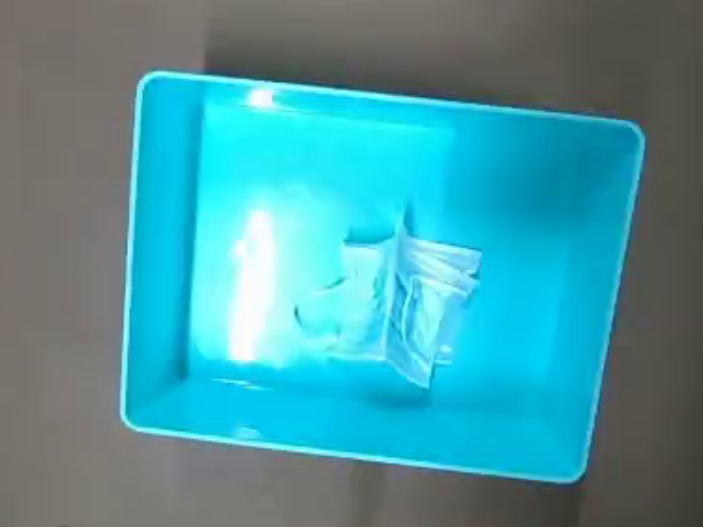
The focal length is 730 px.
Looking at the used mask at (394, 310) and the spot at pixel (621, 239), the camera sits closer to the spot at pixel (621, 239).
From the look of it, the blue box at (347, 434) is 52 cm from the camera.
From the blue box at (347, 434) to the used mask at (394, 310) it is 11 cm.
The z-distance from the camera to the spot at pixel (96, 235) is 59 cm.
Of the spot at pixel (233, 231) and the spot at pixel (450, 454), the one farther from the camera is the spot at pixel (233, 231).
